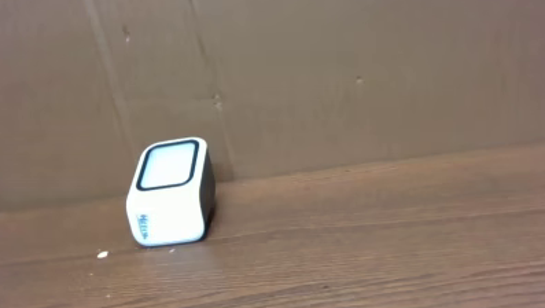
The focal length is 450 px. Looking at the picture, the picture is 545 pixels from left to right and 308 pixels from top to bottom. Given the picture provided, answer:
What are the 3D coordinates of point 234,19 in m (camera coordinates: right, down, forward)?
(-0.050, -0.172, 0.590)

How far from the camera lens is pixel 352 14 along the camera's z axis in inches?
22.55

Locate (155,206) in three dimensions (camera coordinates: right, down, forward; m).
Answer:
(-0.134, 0.061, 0.505)

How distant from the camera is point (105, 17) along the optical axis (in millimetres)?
607

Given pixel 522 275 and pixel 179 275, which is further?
pixel 179 275

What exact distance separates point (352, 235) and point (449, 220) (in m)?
0.10

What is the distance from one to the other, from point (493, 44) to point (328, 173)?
0.26 metres

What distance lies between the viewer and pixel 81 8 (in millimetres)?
606

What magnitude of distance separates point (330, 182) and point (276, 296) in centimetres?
23.5

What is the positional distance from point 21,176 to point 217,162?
0.33 m

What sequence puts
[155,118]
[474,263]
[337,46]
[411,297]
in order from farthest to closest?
1. [155,118]
2. [337,46]
3. [474,263]
4. [411,297]

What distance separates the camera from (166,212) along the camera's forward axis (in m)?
0.51

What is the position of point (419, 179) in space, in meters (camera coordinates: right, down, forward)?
(0.185, 0.033, 0.564)

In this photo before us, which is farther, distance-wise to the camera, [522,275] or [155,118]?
[155,118]

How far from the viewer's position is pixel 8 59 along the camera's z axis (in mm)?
643

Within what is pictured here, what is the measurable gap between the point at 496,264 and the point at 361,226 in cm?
14.0

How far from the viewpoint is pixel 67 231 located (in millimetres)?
611

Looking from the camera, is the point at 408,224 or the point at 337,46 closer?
the point at 408,224

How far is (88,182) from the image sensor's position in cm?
70.0

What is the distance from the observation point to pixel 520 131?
0.60 meters

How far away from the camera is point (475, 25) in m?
0.56

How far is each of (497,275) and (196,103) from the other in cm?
43.3

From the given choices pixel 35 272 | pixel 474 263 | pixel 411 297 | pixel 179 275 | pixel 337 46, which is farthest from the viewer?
pixel 337 46
